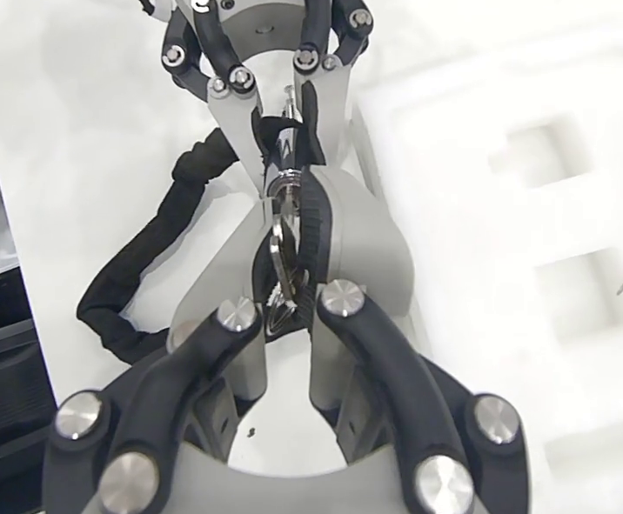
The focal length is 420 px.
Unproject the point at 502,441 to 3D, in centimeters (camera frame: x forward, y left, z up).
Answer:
(7.2, -3.1, -3.0)

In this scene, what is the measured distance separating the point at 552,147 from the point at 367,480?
26.2 cm

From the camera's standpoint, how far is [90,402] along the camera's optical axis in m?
0.074

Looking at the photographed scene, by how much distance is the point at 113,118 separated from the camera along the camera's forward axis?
316 mm

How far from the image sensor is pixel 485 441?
72 mm

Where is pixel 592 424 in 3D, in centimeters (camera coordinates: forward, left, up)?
(24.7, -16.1, -9.7)

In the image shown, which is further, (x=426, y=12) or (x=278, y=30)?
(x=426, y=12)

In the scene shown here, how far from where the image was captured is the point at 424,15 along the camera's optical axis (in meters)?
0.300

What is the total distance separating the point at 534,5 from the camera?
0.961 feet

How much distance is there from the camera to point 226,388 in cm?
8.6

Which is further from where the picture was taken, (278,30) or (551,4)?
(551,4)

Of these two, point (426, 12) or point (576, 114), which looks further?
point (426, 12)

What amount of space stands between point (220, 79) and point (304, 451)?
0.797 ft

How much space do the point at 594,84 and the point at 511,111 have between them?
57 millimetres

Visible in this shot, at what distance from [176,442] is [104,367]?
274 millimetres

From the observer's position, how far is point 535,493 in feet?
0.810

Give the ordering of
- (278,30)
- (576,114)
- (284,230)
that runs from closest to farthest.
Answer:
(284,230)
(278,30)
(576,114)

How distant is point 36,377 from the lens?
60.1 centimetres

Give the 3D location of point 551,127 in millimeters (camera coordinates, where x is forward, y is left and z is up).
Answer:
(258, -153, 82)

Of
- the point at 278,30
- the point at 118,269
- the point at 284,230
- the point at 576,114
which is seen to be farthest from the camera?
the point at 118,269

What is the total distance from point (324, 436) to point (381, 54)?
0.907ft

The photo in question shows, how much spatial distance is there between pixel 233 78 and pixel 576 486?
284mm

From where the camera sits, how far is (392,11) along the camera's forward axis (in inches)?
11.89
